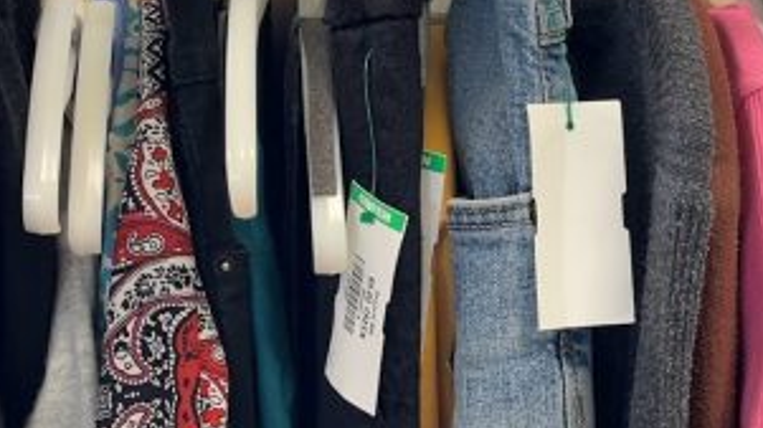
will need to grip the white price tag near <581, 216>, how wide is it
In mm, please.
Probably around 34 mm.
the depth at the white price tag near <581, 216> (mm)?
Depth: 842 mm.
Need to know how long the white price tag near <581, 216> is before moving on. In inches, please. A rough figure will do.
I'd put the white price tag near <581, 216> at 4 in.
